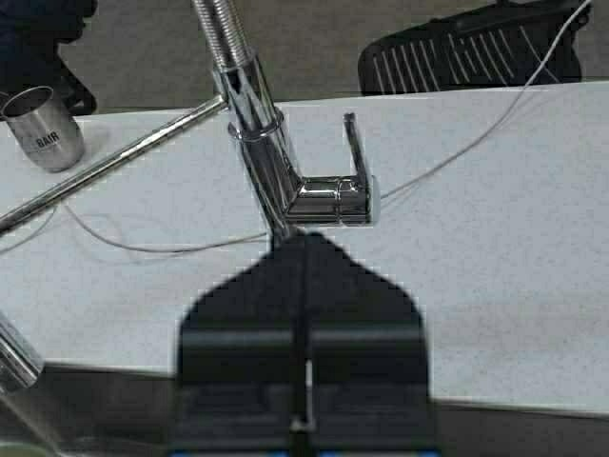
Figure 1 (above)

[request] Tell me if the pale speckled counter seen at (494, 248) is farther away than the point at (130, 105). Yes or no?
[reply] No
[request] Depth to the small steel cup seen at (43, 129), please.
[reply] 830 mm
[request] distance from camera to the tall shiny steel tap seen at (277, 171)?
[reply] 423 mm
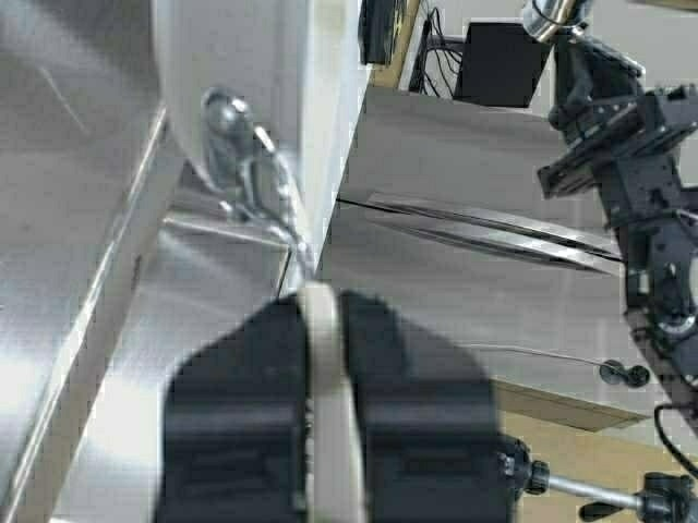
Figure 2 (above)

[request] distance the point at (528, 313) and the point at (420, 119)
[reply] 731 mm
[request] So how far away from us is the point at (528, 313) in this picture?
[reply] 2113 mm
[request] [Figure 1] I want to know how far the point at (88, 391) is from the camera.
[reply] 644 mm
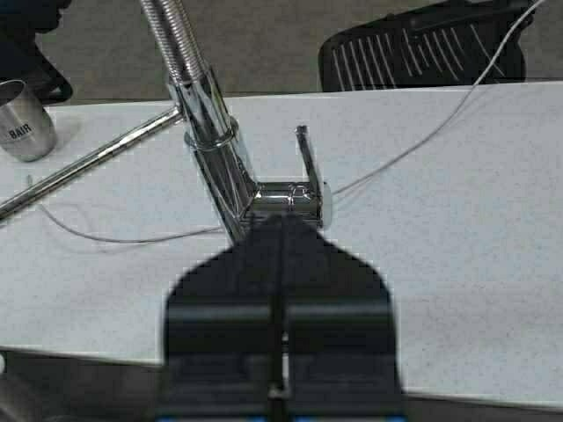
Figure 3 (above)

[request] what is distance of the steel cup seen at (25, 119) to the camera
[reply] 810 mm
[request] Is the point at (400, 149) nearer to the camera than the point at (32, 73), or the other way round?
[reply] The point at (400, 149)
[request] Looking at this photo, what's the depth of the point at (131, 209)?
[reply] 714 mm
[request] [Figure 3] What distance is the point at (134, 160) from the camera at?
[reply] 785 mm
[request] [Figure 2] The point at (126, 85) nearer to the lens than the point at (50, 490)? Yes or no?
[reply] No
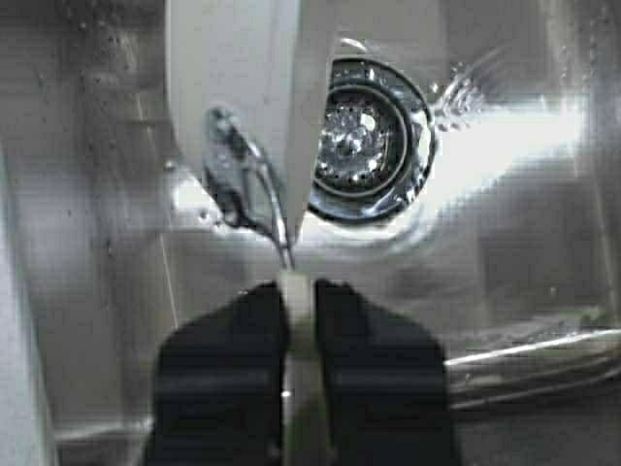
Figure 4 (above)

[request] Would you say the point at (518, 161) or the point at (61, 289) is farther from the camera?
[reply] The point at (518, 161)
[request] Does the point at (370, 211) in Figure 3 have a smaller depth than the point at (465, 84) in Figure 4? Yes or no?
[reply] No
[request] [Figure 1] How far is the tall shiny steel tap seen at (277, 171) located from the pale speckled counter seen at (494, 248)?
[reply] 276 mm
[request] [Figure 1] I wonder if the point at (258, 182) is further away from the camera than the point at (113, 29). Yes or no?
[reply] No
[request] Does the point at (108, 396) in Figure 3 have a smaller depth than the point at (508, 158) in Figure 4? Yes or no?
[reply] No
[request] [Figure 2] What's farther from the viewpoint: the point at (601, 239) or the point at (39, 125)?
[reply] The point at (601, 239)
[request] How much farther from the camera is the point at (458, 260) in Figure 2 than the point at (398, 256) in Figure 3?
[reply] 1565 mm
